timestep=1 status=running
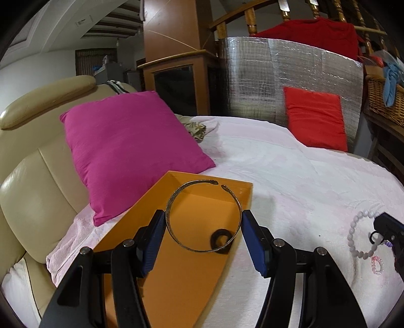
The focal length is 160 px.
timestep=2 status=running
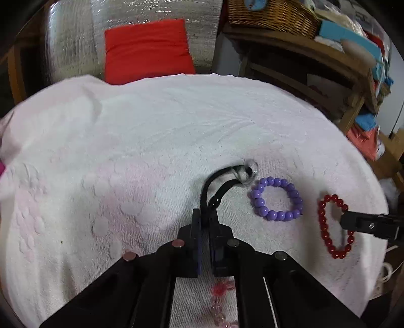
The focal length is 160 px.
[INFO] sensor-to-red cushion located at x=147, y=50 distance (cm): 47.4
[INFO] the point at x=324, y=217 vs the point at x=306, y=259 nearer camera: point at x=306, y=259
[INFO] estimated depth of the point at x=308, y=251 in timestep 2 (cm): 10.8
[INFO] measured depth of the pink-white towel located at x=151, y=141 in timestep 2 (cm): 18.5
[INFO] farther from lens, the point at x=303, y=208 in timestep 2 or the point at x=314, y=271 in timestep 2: point at x=303, y=208 in timestep 2
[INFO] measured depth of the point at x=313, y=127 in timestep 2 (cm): 28.3
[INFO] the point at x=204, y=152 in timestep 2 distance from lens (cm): 17.5
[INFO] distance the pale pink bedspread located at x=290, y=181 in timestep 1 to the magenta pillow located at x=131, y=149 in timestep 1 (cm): 42.2
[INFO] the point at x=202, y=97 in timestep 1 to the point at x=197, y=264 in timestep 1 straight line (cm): 81.2
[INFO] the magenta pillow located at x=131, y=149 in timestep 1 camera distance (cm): 33.9
